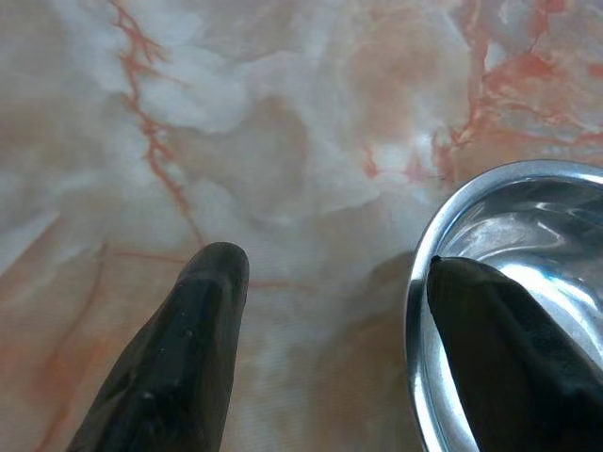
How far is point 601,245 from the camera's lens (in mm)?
146

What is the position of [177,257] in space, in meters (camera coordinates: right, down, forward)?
(-0.052, 0.013, 0.156)

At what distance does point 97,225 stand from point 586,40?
33.7 cm

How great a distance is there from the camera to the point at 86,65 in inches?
7.63

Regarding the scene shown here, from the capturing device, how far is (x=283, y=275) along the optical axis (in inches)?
6.27

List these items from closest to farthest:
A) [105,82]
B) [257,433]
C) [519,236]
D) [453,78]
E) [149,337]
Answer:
1. [149,337]
2. [257,433]
3. [519,236]
4. [105,82]
5. [453,78]

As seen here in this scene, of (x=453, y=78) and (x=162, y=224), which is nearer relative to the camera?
(x=162, y=224)

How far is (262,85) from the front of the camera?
0.669ft

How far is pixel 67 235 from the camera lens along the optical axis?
153 mm

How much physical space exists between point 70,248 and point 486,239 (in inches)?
6.66

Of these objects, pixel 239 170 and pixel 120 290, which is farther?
pixel 239 170

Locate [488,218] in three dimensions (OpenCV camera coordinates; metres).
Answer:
(0.073, -0.003, 0.148)

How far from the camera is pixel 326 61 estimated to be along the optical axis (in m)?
0.219

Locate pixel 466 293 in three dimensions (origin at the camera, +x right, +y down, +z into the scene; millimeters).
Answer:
(36, 15, 84)

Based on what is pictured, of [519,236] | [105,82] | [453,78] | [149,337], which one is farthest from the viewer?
[453,78]

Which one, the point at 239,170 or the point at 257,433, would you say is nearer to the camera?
the point at 257,433

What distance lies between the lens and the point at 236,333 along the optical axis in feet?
0.293

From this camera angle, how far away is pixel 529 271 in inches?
6.20

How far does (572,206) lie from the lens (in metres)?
0.142

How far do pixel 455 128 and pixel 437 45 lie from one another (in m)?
0.067

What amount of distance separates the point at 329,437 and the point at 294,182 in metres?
0.108

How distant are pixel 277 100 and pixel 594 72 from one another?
22.1 cm

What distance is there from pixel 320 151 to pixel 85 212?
11.1 cm
